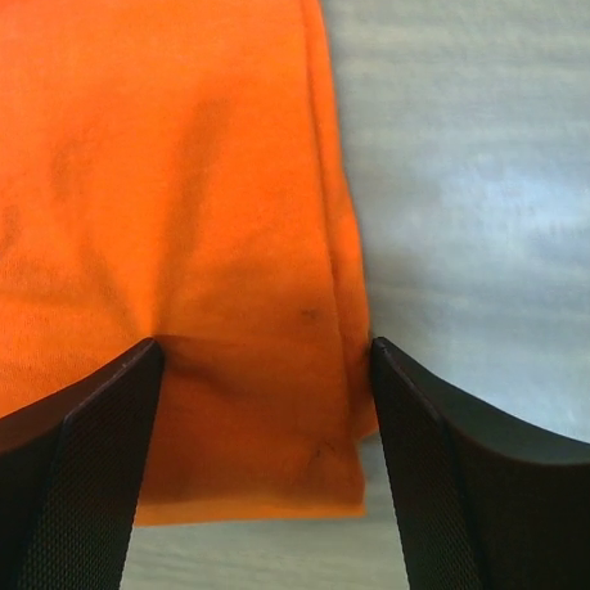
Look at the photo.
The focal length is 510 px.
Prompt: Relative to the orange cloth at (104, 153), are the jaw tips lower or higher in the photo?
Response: Lower

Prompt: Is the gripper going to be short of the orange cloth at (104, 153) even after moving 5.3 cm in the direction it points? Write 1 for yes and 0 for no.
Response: 0

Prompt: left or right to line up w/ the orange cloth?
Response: Left!

